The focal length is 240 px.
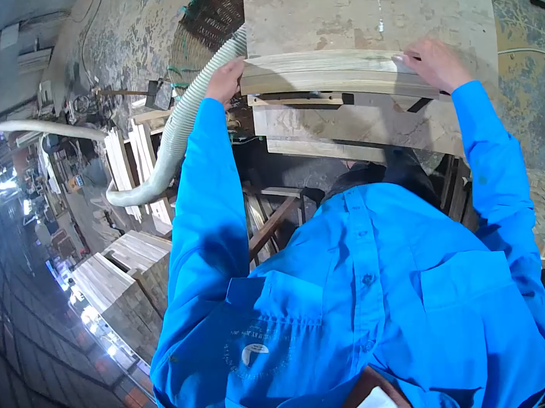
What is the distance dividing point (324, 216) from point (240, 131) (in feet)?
2.328

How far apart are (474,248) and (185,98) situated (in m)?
0.946

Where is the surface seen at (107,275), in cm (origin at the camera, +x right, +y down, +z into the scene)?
(-77.7, 33.1, 87.2)

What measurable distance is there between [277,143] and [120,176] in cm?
173.4

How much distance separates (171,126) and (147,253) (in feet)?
1.976

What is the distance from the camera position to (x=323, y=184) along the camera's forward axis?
61.41 inches

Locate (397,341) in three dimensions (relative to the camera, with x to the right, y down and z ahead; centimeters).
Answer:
(10.6, 12.0, 15.9)

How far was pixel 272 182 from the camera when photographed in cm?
169.1

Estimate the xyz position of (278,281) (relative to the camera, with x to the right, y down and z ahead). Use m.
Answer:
(0.006, 0.085, 0.249)

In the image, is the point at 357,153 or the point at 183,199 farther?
the point at 357,153

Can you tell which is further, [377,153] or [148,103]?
[148,103]

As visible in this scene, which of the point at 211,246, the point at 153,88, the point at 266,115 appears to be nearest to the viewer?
the point at 211,246

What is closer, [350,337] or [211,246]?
[350,337]

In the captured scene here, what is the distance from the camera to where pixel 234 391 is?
165 millimetres

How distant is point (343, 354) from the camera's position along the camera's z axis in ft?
0.568

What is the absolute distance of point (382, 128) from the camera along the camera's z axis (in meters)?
0.476

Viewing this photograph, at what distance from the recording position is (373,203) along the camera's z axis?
37.5 cm

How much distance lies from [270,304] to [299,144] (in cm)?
46.1

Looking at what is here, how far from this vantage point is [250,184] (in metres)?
1.817

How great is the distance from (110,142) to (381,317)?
88.42 inches

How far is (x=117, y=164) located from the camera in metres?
1.683

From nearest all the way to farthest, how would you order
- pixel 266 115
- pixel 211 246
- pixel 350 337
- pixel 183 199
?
pixel 350 337
pixel 211 246
pixel 183 199
pixel 266 115

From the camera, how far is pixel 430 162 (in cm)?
114.4
